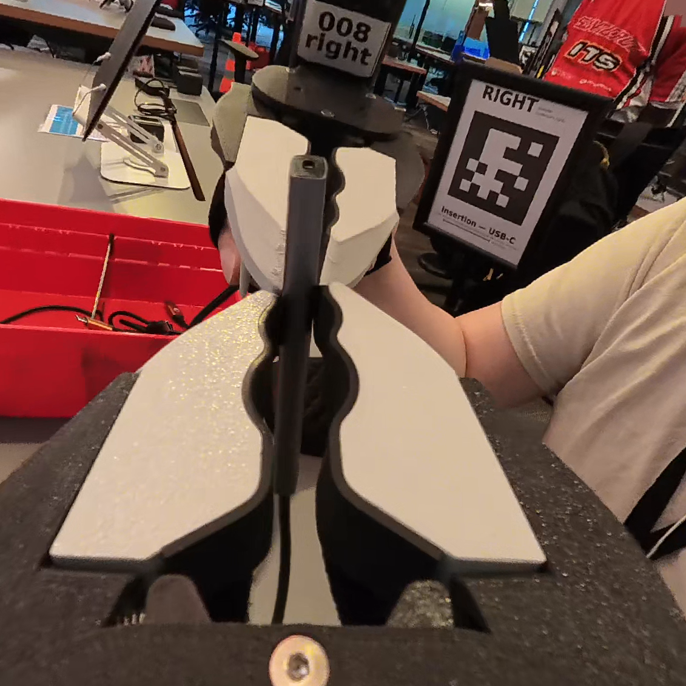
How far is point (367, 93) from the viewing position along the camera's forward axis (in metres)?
0.24

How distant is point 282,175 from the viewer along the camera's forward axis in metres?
0.17

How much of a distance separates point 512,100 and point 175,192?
0.62 metres

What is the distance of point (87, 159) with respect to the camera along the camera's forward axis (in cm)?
92.1

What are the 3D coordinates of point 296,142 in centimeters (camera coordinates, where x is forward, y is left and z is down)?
(19.3, 1.9, -8.1)

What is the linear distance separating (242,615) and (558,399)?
1.047ft

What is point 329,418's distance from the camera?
1.474ft

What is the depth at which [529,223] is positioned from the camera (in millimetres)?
851

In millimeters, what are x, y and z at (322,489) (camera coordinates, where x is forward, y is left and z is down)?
(86, 4, 25)

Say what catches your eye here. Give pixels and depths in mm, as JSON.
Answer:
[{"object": "slim grey hub", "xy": [301, 241], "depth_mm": 118}]

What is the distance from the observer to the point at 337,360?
3.96 inches

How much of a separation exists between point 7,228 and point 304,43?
0.40 metres

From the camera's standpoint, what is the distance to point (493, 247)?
910 millimetres

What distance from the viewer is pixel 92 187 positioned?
0.83m
